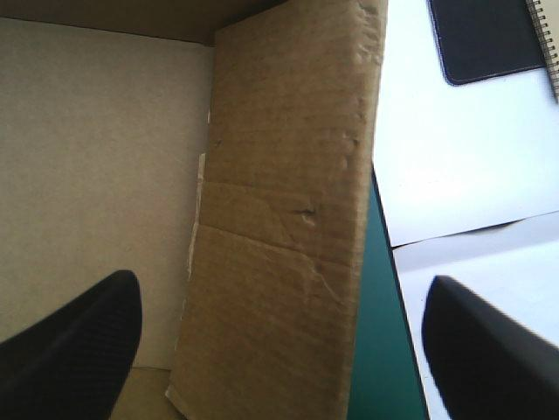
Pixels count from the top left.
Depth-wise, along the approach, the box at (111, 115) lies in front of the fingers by 13.5 cm.
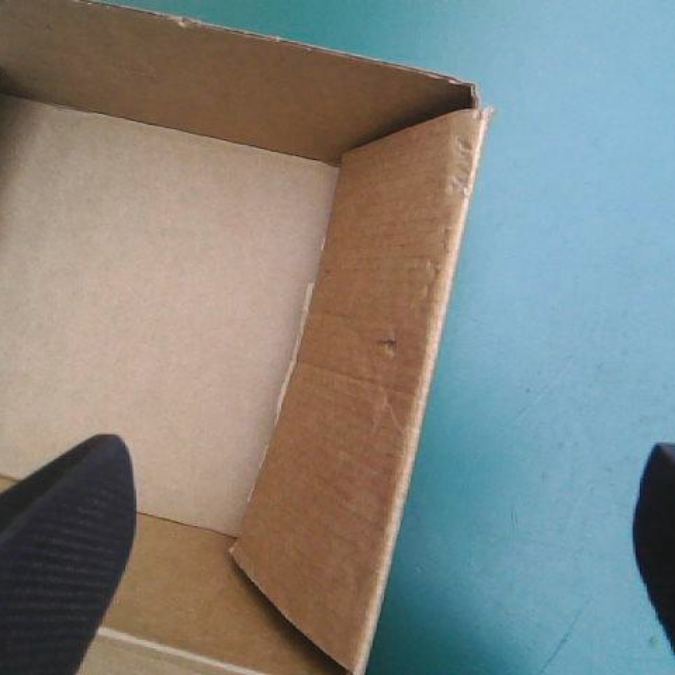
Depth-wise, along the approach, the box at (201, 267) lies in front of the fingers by 20.5 cm.
